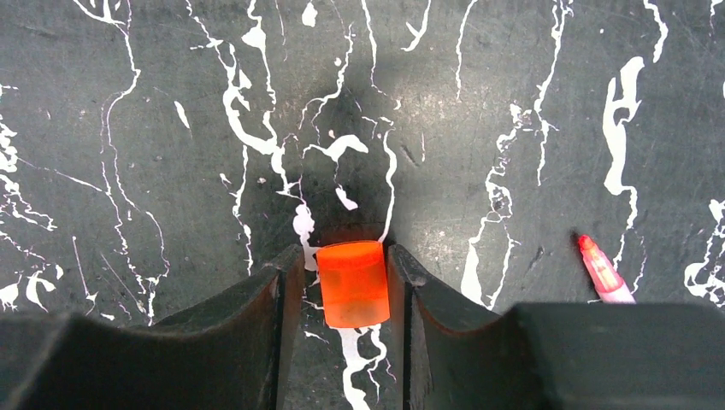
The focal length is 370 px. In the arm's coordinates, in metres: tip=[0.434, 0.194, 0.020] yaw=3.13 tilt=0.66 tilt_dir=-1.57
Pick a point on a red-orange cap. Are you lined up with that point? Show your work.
Red-orange cap: pixel (350, 284)
Spot straight below the gripper: (343, 252)
Error right in the picture: about 0.003 m
Error up in the picture: about -0.010 m
Picture right, in the arm's axes = (cos(yaw), sin(yaw)) = (cos(3.13), sin(3.13)) = (-1.000, 0.012)
Picture up, in the arm's axes = (-sin(yaw), cos(yaw)) = (-0.012, -1.000)
Move = error right * picture right + error up * picture up = 0.003 * (-1.000, 0.012) + (-0.010) * (-0.012, -1.000) = (-0.003, 0.010) m
Goal = tip + move = (0.434, 0.194) + (-0.003, 0.010) = (0.431, 0.204) m
Distance to move = sqrt((-0.003)^2 + 0.010^2) = 0.010 m
Lined up (within 0.02 m)? 0.010 < 0.02, so yes
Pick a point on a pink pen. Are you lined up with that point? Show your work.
Pink pen: pixel (604, 273)
Spot straight below the gripper: (343, 252)
Error right in the picture: about 0.106 m
Error up in the picture: about -0.008 m
Picture right, in the arm's axes = (cos(yaw), sin(yaw)) = (cos(3.13), sin(3.13)) = (-1.000, 0.012)
Picture up, in the arm's axes = (-sin(yaw), cos(yaw)) = (-0.012, -1.000)
Move = error right * picture right + error up * picture up = 0.106 * (-1.000, 0.012) + (-0.008) * (-0.012, -1.000) = (-0.106, 0.009) m
Goal = tip + move = (0.434, 0.194) + (-0.106, 0.009) = (0.328, 0.203) m
Distance to move = sqrt((-0.106)^2 + 0.009^2) = 0.106 m
Lined up (within 0.02 m)? 0.106 >= 0.02, so no
